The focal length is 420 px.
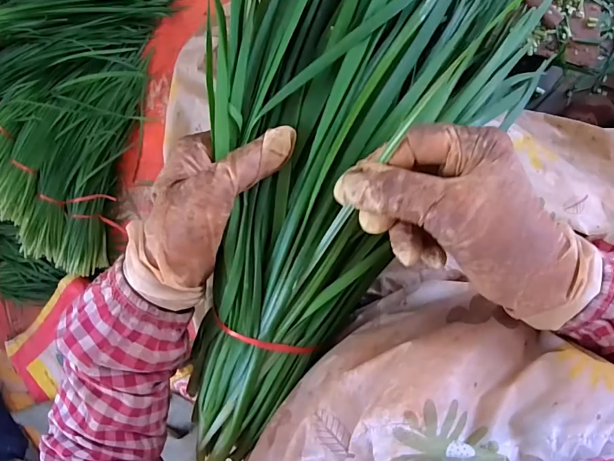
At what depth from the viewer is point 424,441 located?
0.544 ft

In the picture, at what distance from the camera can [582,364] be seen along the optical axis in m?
0.183

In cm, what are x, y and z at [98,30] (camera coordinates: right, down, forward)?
(-41.7, -37.4, 67.8)

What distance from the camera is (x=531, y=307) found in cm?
18.4

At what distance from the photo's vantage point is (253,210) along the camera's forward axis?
0.235 metres

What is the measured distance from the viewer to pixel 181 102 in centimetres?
30.9

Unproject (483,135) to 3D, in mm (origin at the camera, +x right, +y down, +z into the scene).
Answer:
(84, -46, 187)

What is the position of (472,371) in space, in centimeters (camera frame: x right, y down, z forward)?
(8.4, 7.4, 19.7)

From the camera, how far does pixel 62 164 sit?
728mm

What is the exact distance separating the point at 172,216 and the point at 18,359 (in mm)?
1043

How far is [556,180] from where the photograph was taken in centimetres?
35.2

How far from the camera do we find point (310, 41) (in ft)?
0.738

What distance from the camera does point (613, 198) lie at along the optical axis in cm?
34.0
